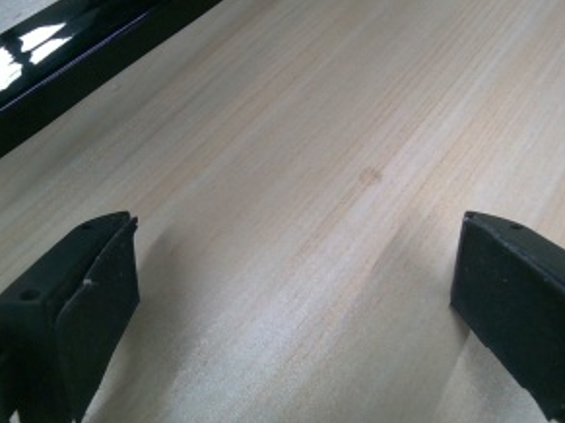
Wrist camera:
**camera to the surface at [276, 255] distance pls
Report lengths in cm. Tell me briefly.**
10.9 cm or so.

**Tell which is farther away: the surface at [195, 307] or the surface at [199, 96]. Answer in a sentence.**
The surface at [199, 96] is the farther one.

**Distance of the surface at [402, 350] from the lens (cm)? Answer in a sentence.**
Its depth is about 10.0 cm.

